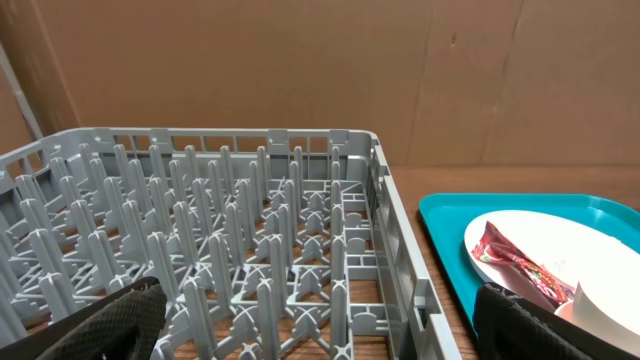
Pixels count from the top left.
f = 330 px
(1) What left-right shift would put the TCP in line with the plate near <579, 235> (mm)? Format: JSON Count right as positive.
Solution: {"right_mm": 318}
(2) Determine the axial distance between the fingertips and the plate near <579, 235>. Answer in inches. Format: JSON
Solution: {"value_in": 10.1}
